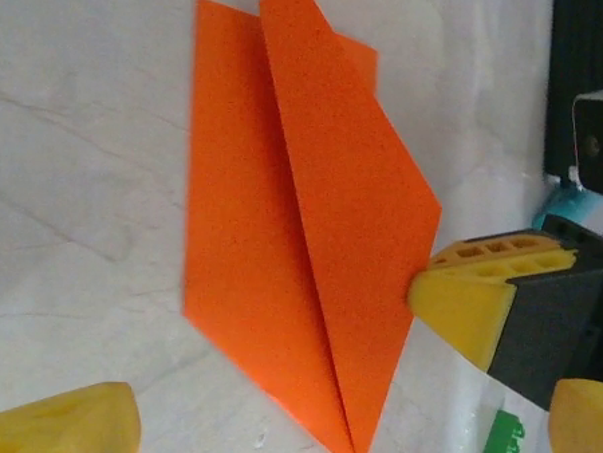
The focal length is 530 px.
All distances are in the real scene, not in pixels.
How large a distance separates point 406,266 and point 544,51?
0.324 meters

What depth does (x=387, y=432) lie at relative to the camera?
305 mm

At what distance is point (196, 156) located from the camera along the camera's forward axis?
0.536 feet

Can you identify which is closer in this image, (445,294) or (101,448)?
(101,448)

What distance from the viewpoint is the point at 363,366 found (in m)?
0.213

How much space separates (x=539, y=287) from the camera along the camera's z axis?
0.179 metres

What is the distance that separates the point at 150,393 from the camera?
0.546 ft

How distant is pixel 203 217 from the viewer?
0.557 feet

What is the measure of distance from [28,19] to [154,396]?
0.111 metres

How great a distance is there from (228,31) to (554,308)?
0.477 feet

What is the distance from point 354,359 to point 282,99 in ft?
0.348

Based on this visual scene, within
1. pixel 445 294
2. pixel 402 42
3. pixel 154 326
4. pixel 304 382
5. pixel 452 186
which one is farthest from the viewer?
pixel 452 186

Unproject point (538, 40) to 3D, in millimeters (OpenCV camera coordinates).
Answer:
(192, -150, 408)

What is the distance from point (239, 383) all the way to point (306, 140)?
9.3cm

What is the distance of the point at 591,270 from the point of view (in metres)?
0.181

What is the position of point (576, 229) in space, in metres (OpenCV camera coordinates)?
(0.121, 0.002, 0.223)

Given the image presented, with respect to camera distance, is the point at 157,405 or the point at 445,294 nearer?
the point at 157,405

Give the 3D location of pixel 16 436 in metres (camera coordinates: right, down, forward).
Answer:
(-0.039, 0.029, 0.075)

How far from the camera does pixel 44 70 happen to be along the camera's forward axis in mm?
125

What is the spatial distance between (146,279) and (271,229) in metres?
0.051

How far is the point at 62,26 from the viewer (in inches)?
4.97

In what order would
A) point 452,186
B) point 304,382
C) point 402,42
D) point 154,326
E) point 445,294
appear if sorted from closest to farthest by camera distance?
point 154,326 → point 445,294 → point 304,382 → point 402,42 → point 452,186

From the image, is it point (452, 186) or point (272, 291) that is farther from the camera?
point (452, 186)
